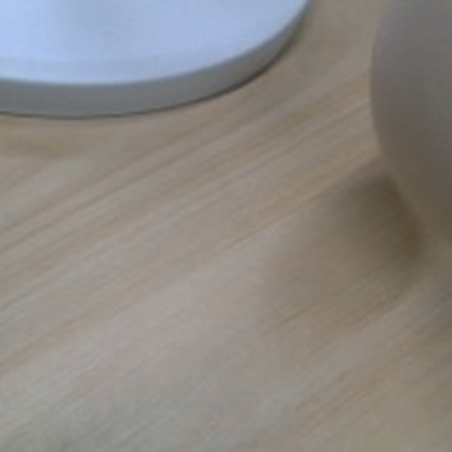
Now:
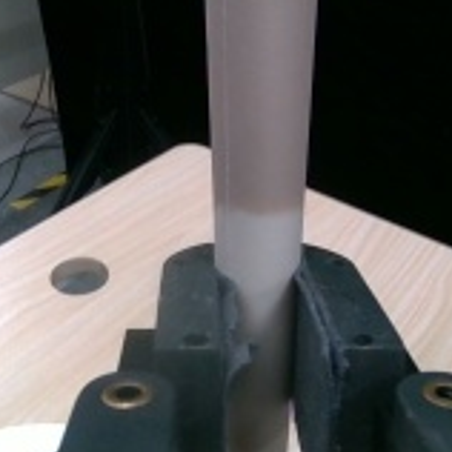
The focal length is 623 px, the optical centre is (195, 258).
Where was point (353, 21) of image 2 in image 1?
out of view
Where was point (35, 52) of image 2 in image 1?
out of view
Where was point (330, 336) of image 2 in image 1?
on the gripper
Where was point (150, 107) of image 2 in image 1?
out of view
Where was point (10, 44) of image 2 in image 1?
out of view
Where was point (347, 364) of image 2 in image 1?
on the gripper
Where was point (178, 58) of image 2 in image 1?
out of view
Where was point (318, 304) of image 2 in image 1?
on the gripper
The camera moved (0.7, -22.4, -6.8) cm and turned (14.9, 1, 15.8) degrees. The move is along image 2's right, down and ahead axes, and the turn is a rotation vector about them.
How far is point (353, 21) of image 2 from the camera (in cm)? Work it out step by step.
Same point in image 1: out of view, so can't triangulate
Depth by eye: about 105.5 cm
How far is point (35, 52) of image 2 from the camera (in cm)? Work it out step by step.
Same point in image 1: out of view, so can't triangulate
Depth by eye: about 183.9 cm
